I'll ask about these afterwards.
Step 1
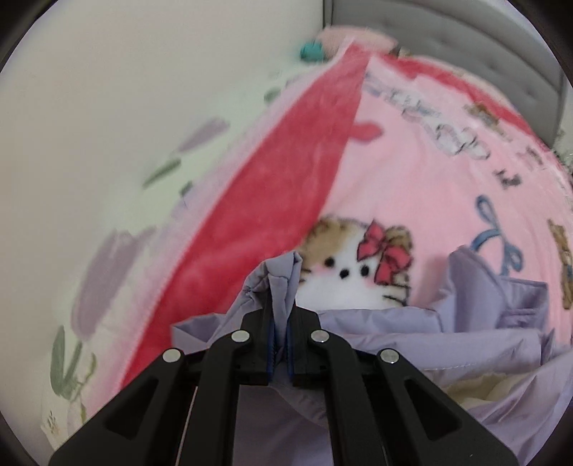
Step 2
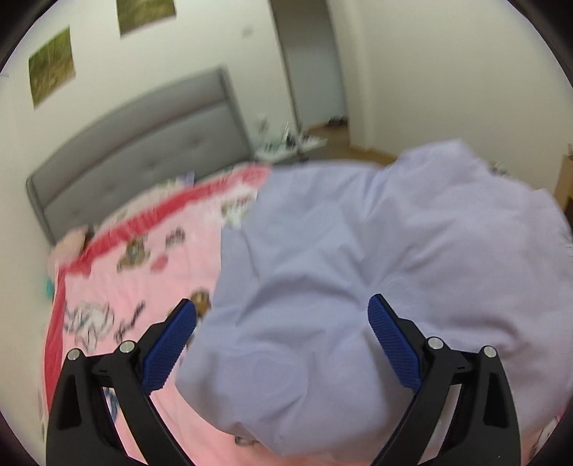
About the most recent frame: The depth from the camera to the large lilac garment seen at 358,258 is 15.0 cm.
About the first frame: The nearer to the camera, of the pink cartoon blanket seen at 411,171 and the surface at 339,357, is the surface at 339,357.
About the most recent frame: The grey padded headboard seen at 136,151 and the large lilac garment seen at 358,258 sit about 134.6 cm from each other.
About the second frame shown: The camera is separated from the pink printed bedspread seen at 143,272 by 57.2 cm.
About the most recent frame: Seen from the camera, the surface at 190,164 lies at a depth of 114.8 cm.
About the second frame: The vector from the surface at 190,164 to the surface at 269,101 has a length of 78.7 cm.
